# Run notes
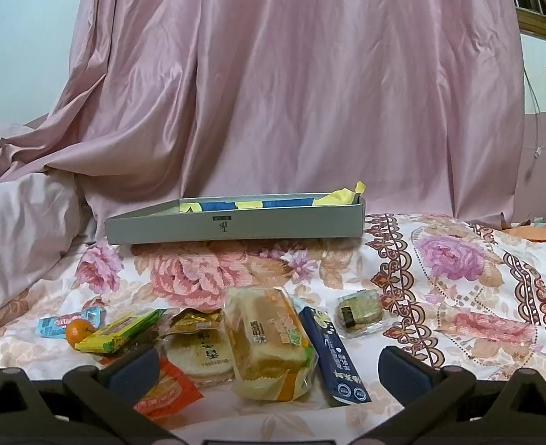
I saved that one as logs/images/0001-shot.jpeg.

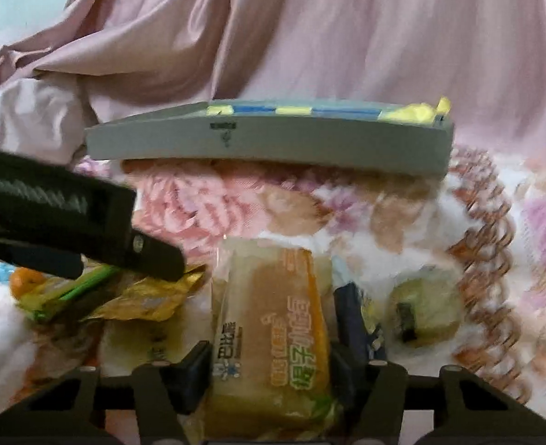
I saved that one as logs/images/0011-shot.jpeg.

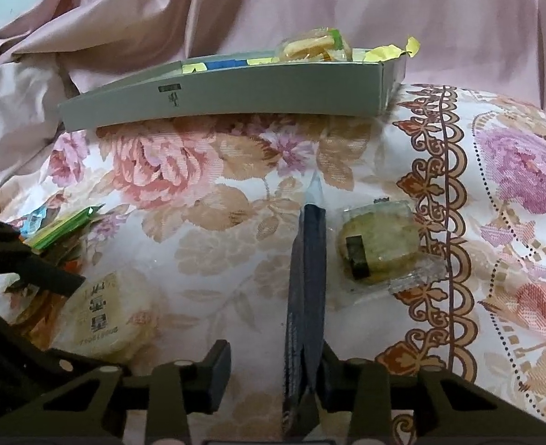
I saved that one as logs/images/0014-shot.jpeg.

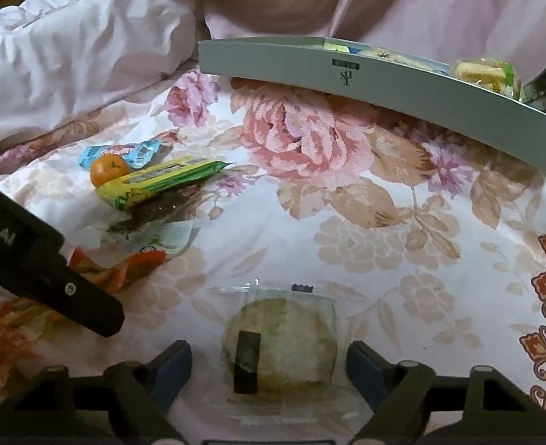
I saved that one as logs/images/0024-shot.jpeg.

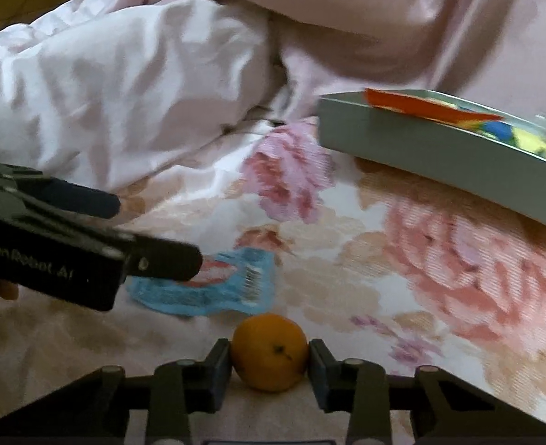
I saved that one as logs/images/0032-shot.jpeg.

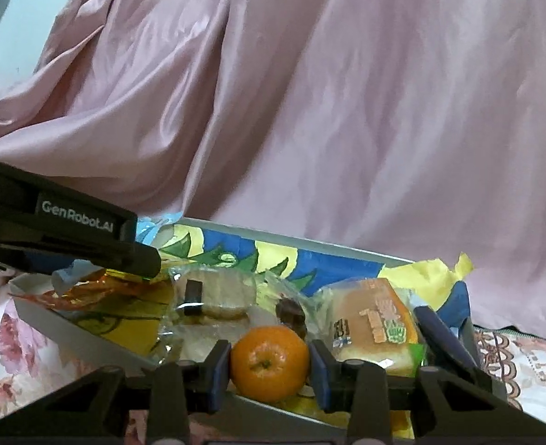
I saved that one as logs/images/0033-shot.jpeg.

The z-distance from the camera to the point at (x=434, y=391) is 7 centimeters.
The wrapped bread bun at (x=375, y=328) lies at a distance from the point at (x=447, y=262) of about 34 centimeters.
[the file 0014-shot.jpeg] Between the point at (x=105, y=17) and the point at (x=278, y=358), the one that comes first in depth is the point at (x=278, y=358).
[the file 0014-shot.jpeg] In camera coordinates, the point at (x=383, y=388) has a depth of 7 centimeters.
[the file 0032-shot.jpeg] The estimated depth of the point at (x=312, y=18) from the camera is 33 centimeters.
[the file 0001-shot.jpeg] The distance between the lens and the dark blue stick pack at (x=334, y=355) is 26 centimeters.
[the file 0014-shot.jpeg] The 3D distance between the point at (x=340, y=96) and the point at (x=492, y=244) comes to 14 centimeters.
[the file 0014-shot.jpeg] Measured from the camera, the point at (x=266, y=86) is 23 centimeters away.
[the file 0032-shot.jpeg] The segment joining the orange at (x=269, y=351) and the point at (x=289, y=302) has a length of 8 centimeters.
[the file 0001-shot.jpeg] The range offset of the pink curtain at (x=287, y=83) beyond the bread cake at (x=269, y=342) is 48 centimeters.
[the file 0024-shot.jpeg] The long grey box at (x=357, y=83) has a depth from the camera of 24 centimeters.
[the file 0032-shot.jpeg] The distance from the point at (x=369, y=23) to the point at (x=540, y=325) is 34 centimeters.
